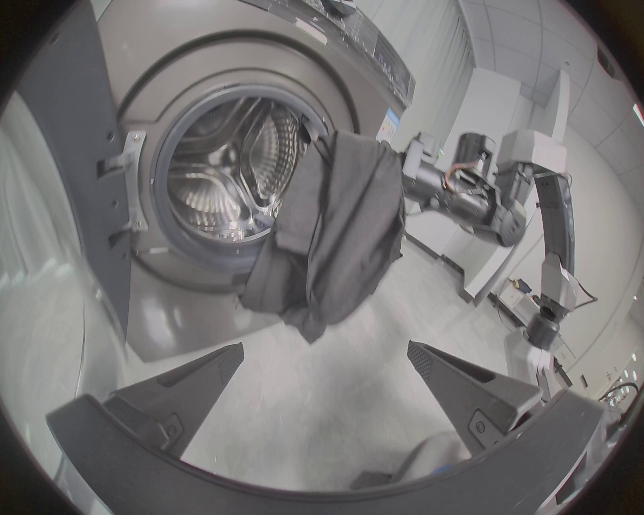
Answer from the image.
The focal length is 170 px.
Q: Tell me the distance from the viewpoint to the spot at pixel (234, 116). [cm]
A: 35 cm
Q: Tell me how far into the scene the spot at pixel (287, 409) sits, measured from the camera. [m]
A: 0.37 m
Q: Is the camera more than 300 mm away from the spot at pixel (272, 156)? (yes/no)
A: yes
